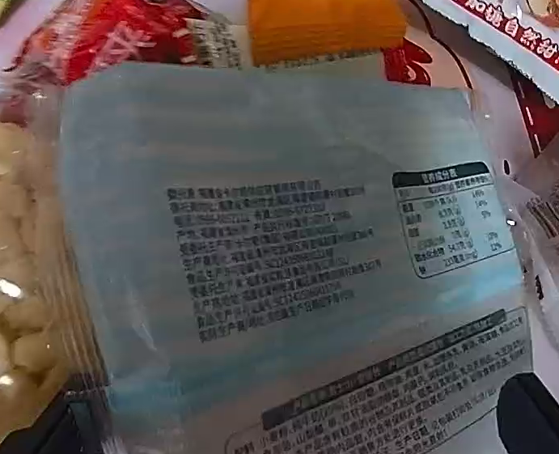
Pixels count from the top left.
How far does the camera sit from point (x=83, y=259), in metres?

Around 0.089 m

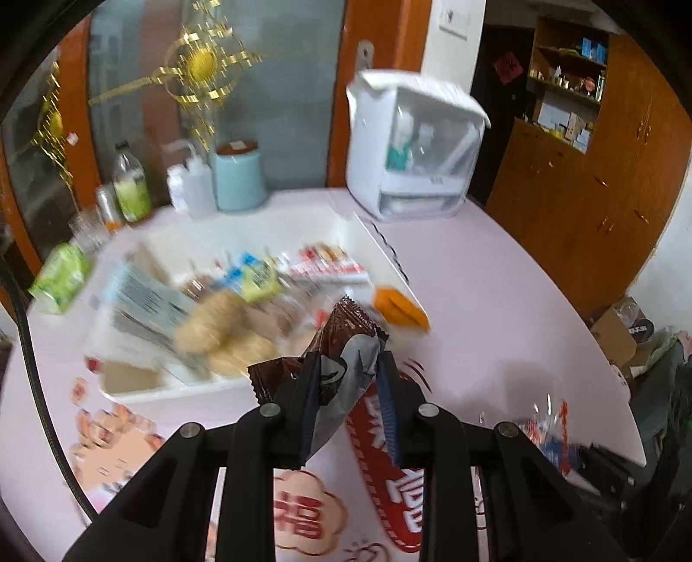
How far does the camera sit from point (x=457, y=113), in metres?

Around 0.400 m

